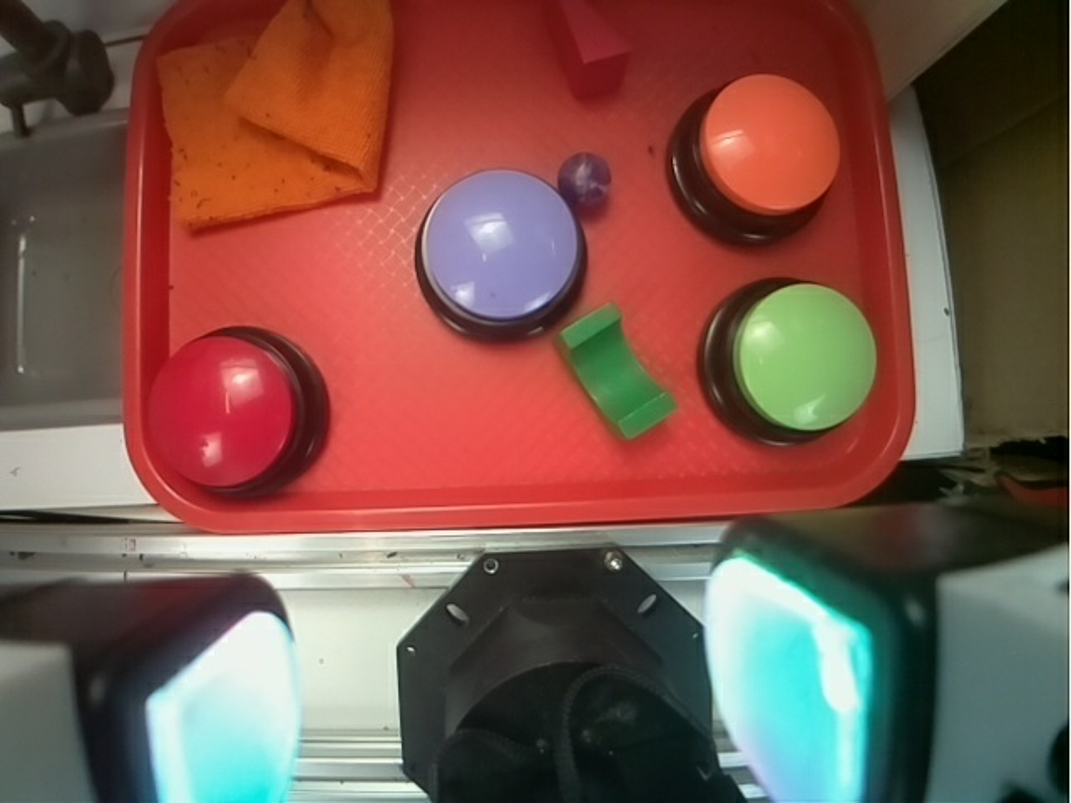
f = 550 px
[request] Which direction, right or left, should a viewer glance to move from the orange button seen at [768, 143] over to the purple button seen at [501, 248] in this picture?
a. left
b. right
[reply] a
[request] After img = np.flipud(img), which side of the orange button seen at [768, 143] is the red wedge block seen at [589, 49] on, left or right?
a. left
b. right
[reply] a
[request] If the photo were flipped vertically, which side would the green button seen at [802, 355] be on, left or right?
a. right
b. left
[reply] a
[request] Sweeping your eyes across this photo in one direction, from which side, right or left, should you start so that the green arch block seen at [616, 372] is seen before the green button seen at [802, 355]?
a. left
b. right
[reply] a
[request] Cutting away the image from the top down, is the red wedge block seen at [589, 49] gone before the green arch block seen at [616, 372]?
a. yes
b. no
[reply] a
